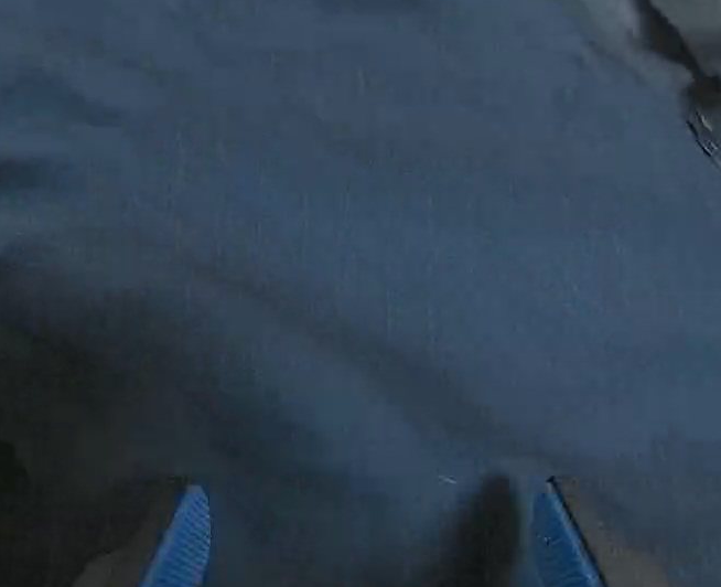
Ranking pixel (668, 66) and pixel (51, 9) by distance from the camera, which comes out farther? Reply in plain English.
Comparing pixel (51, 9) and pixel (668, 66), the more distant object is pixel (668, 66).

Can you tell if pixel (466, 448) is closer to the camera than pixel (370, 105)? Answer yes or no.
yes

How far off is pixel (400, 305) from whoever took this picture? Reply in plain English.
Pixel (400, 305) sits 0.150 meters from the camera.

How far is pixel (235, 491) from me, looking through this camera? Reply in plain English.
The scene depth at pixel (235, 491) is 0.126 meters.

Could you estimate how far pixel (702, 454) is from the camera? Reply in plain English.
The distance from the camera to pixel (702, 454) is 0.156 meters.

What's the 3D distance pixel (235, 491) to pixel (702, 454)? Reply in plain English.
The estimated distance from pixel (702, 454) to pixel (235, 491) is 0.116 meters.

